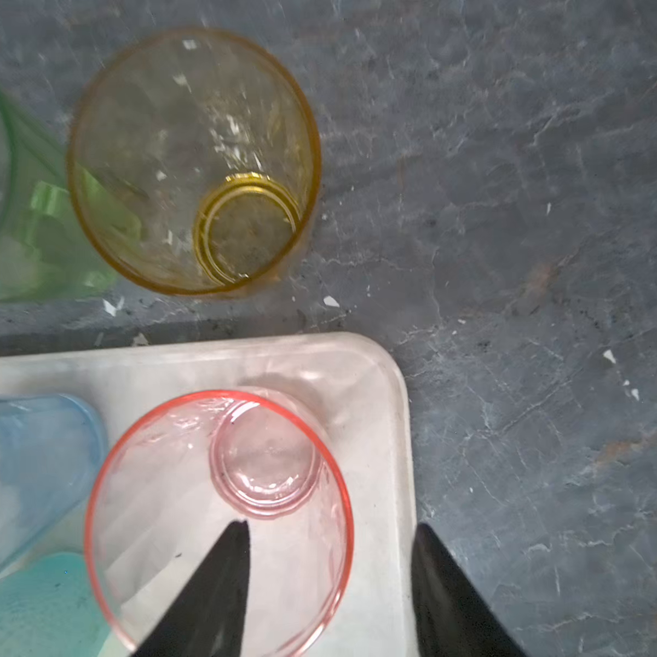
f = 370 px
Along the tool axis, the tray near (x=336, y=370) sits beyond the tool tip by 112 millimeters.
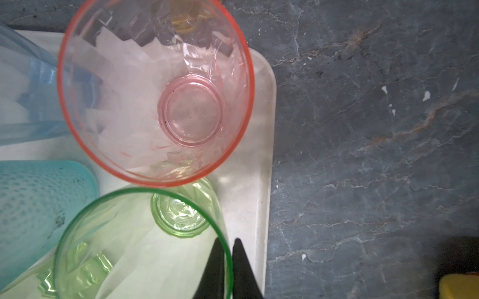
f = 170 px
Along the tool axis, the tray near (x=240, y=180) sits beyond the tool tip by 79 millimeters.
